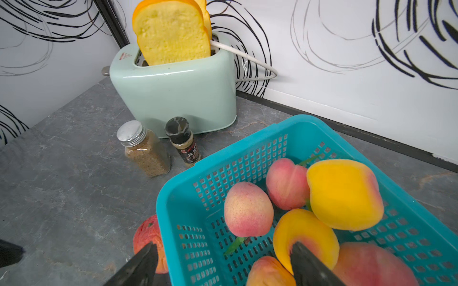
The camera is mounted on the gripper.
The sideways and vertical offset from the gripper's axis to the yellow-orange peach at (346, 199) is 124 millimetres to the right and 34 millimetres down.
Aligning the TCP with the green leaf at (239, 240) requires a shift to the right.
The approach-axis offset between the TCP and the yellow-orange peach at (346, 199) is 61 millimetres.
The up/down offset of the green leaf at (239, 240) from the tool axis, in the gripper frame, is 129 millimetres down.
